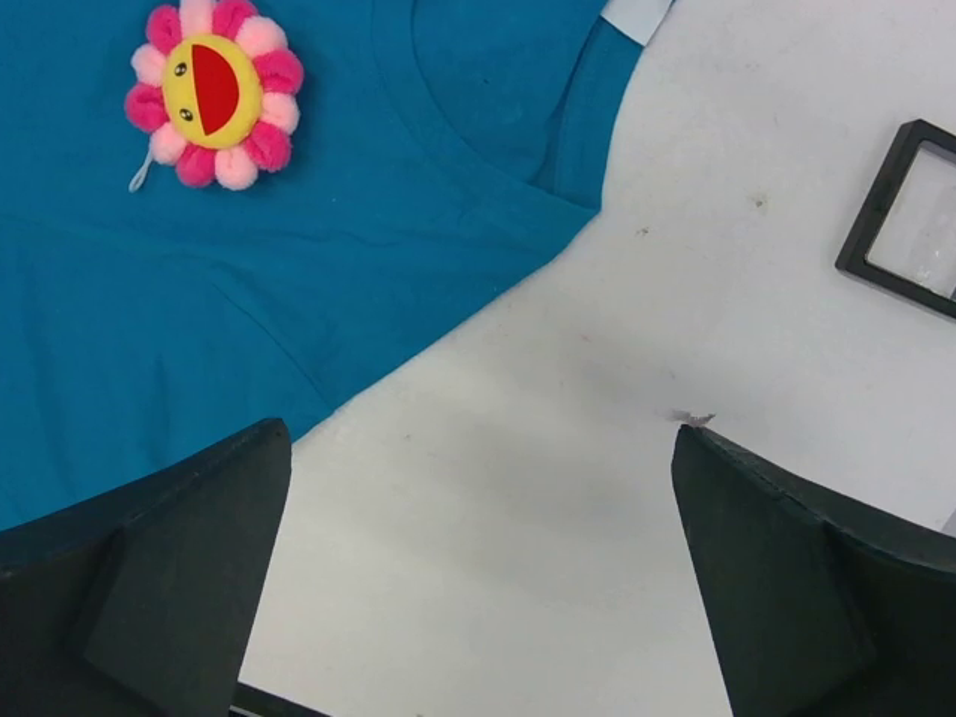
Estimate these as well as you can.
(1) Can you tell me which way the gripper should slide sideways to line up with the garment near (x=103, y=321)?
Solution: left
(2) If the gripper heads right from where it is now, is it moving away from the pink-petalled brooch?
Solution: yes
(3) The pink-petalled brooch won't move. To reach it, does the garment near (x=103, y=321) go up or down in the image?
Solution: up
